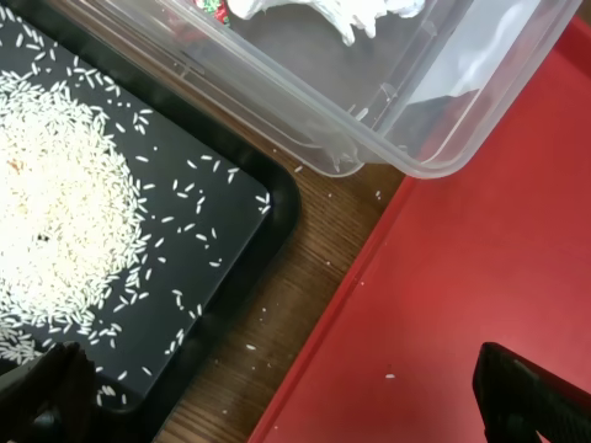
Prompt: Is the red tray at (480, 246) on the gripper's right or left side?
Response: Right!

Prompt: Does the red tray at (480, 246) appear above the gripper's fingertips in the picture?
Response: Yes.

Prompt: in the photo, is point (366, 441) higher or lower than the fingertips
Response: Lower.

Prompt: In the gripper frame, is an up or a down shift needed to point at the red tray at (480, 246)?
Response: Down.

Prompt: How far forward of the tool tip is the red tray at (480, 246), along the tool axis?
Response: Approx. 16.5 centimetres.

